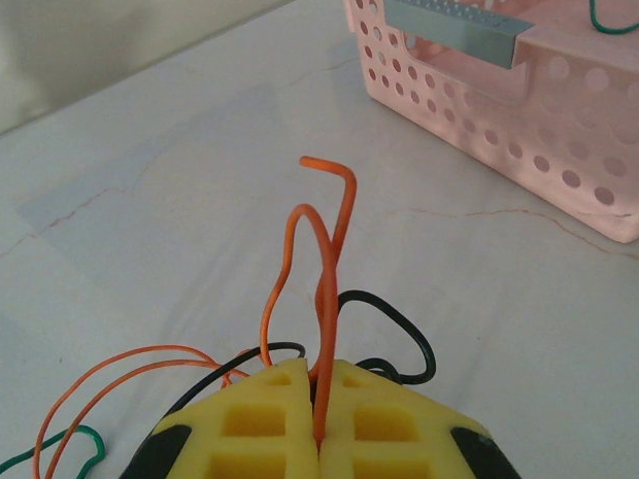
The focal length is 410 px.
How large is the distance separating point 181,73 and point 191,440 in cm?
41.9

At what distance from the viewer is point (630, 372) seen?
0.140m

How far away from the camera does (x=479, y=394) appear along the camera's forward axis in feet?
0.477

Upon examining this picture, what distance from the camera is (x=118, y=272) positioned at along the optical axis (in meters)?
0.231

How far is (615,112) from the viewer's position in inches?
5.41

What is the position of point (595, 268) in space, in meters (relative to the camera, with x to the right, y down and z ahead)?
(0.114, 0.012, 0.168)

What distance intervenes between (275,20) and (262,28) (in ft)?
0.070

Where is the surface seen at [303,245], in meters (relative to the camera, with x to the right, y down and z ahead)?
(-0.008, 0.003, 0.213)

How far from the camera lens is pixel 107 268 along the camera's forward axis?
23.4 centimetres

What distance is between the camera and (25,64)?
46.1 centimetres

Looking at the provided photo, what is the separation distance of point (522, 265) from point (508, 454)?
0.079 meters

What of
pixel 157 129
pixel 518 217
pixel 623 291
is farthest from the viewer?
pixel 157 129

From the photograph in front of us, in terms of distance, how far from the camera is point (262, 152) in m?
0.279

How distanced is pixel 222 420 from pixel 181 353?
0.423 feet

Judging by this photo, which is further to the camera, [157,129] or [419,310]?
[157,129]

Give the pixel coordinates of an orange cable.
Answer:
[327, 278]

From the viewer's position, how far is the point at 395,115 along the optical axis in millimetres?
272

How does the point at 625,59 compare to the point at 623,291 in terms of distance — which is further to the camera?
the point at 623,291
